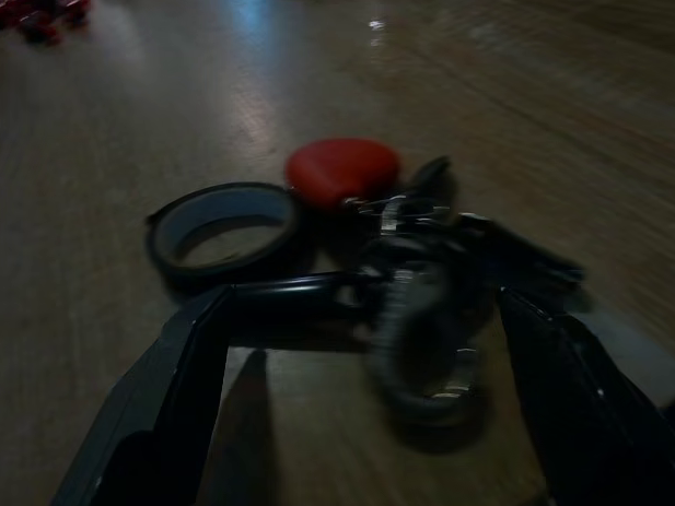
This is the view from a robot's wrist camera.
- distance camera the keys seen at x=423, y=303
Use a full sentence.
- From where the picture was taken, the keys seen at x=423, y=303 is about 0.101 m away.
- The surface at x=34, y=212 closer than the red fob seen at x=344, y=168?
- No.
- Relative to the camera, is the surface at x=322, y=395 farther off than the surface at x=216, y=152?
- No.
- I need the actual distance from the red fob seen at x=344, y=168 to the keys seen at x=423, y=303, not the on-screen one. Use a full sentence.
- The 3D distance between the red fob seen at x=344, y=168 and the keys seen at x=423, y=303 comes to 0.065 m.
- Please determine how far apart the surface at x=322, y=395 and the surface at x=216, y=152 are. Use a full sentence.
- The distance from the surface at x=322, y=395 to the surface at x=216, y=152 is 0.125 m.
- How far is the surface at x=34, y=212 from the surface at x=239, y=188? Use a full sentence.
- The distance separating the surface at x=34, y=212 and the surface at x=239, y=188 is roughly 0.087 m.
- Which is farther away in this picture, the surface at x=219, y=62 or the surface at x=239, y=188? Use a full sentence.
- Of the surface at x=219, y=62 and the surface at x=239, y=188, the one farther from the camera is the surface at x=219, y=62.
